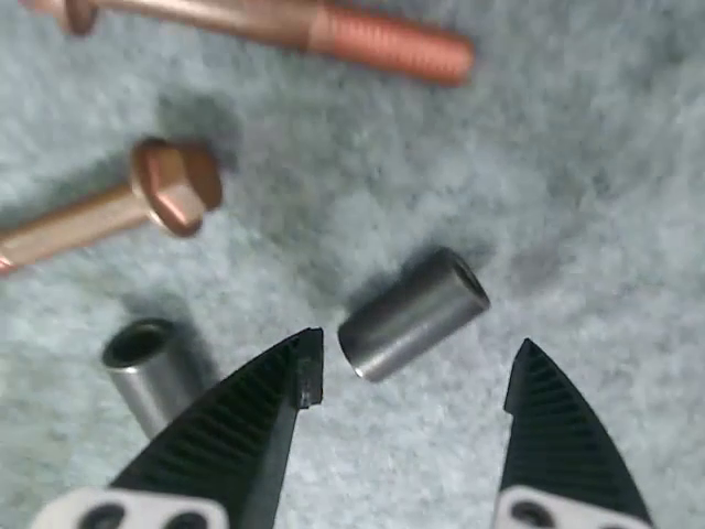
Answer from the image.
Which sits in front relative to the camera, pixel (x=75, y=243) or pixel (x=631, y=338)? pixel (x=75, y=243)
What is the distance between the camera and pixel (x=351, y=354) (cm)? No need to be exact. approximately 12 cm
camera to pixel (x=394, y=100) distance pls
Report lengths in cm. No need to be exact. approximately 10 cm
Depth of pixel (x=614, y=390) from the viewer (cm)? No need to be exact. approximately 16 cm
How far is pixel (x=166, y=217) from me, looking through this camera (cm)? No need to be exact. approximately 10 cm
